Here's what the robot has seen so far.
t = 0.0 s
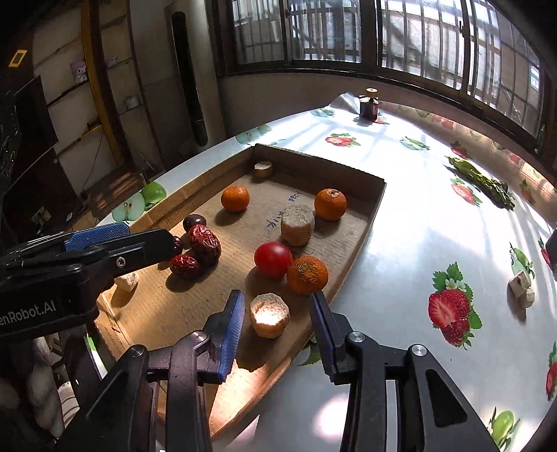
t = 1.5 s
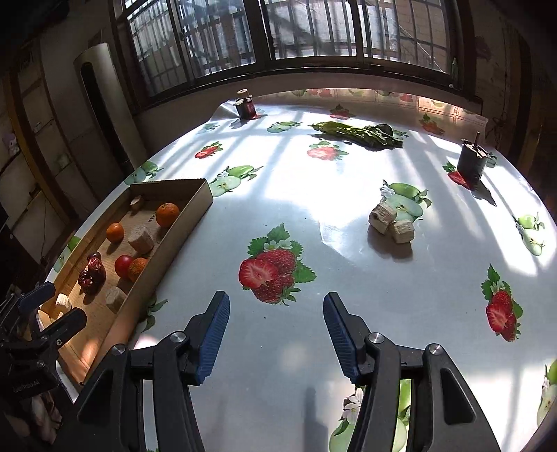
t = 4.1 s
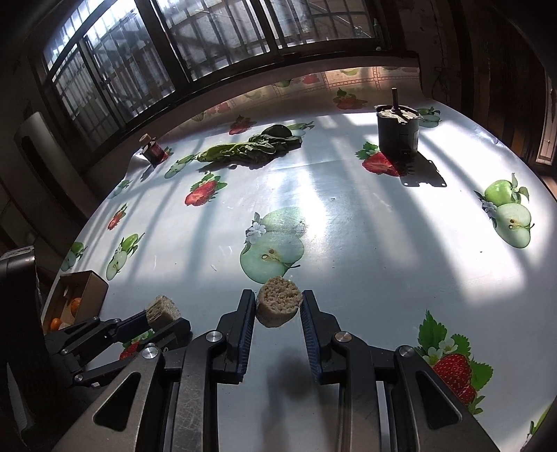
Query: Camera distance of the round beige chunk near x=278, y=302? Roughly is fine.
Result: About 11 cm.
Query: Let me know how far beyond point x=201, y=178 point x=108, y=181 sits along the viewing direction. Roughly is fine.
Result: About 108 cm.
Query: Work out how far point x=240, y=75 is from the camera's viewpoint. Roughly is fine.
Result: About 88 cm.
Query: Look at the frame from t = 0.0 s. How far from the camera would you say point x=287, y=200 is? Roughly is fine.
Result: About 26 cm.
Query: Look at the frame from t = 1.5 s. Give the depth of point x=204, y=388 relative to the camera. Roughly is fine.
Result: About 14 cm.
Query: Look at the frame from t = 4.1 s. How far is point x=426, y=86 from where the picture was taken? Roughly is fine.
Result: About 31 cm.
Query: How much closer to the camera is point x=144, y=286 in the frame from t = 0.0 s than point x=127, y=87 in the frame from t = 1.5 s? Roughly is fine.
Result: 106 cm.
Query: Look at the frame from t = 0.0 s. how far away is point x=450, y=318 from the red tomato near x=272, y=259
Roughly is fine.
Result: About 18 cm.
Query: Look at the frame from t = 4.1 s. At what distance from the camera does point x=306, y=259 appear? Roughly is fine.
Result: About 18 cm.
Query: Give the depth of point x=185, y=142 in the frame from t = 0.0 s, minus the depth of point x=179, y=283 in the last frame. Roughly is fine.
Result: 156 cm.
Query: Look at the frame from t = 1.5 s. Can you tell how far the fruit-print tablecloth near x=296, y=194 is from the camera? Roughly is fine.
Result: About 28 cm.
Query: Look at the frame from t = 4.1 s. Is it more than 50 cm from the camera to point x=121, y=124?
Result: Yes.
